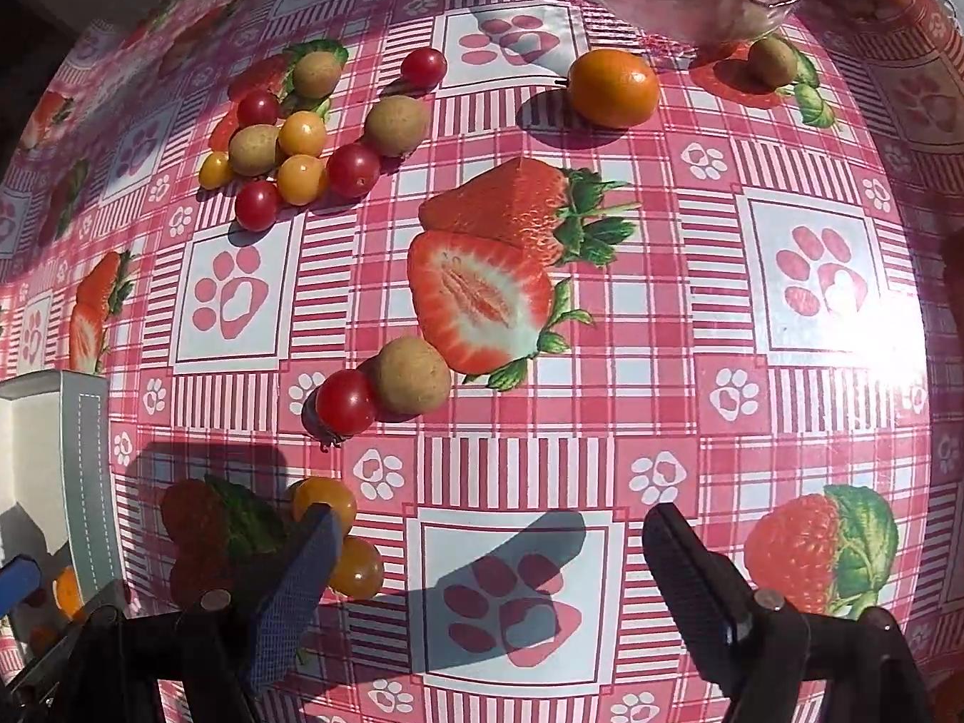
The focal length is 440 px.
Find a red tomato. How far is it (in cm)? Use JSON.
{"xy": [352, 167], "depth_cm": 14.8}
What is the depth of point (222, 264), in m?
0.17
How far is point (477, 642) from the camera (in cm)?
14.3
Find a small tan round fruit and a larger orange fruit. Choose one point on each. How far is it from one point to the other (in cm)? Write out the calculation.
Small tan round fruit: at (412, 377), depth ~ 13.4 cm
Larger orange fruit: at (614, 90), depth ~ 12.7 cm
Gap across the image ~ 12.6 cm
Depth gap = 13.4 - 12.7 = 0.7 cm
Straight-line distance = sqrt(gap across the image**2 + depth gap**2) = sqrt(12.6**2 + 0.7**2) = 12.6 cm
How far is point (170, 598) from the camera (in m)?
0.17
